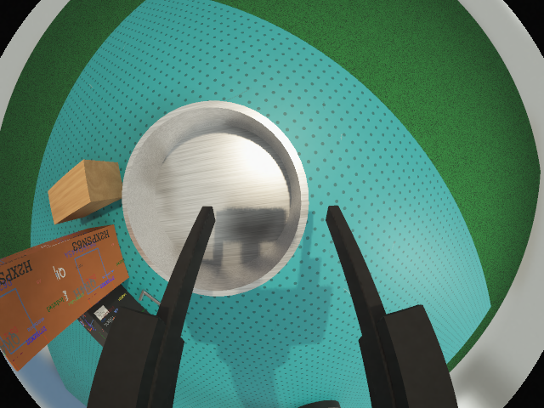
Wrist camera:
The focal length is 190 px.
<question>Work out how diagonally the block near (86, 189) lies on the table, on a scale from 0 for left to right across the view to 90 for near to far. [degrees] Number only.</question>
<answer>16</answer>
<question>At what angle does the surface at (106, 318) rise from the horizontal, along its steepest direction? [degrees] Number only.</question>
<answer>90</answer>
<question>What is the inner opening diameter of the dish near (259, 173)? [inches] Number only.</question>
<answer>5</answer>
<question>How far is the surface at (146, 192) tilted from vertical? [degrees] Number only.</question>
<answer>0</answer>
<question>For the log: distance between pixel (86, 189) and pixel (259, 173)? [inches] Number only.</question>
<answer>6</answer>
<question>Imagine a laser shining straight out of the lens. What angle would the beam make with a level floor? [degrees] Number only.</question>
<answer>83</answer>
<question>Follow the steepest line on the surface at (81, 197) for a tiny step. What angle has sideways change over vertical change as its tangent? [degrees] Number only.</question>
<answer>90</answer>
